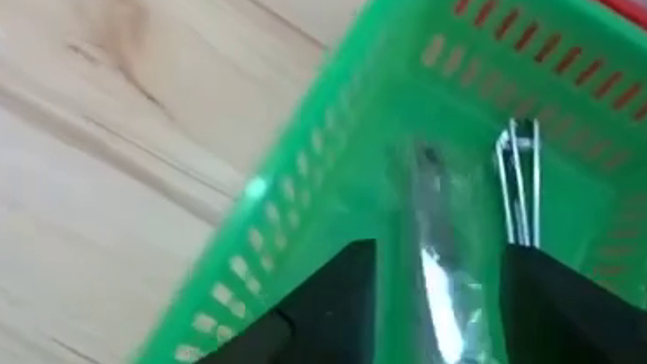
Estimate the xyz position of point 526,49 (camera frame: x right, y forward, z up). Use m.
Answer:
(0.061, 0.164, 0.040)

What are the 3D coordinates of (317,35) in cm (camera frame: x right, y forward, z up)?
(-0.2, 19.7, 5.1)

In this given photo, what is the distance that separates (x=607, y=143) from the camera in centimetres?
17.9

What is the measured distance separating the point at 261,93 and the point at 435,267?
0.260 ft

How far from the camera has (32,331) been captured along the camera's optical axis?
0.162 meters

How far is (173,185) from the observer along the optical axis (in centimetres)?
17.7

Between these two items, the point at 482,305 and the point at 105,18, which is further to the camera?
the point at 105,18

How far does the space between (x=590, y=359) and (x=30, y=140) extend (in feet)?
0.540

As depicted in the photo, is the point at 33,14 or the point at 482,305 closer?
the point at 482,305

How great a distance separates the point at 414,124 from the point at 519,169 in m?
0.038

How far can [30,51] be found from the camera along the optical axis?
7.21 inches

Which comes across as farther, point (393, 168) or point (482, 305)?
point (393, 168)

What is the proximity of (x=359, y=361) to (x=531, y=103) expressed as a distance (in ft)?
0.418

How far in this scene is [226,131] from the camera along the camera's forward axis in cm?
18.4

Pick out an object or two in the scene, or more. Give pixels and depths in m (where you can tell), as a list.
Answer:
- green bin (348, 162): 0.183 m
- clear-wrapped packet (440, 276)

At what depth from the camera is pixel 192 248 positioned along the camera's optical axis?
0.173 metres

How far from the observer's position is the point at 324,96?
12.9cm

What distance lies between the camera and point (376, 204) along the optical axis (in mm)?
182
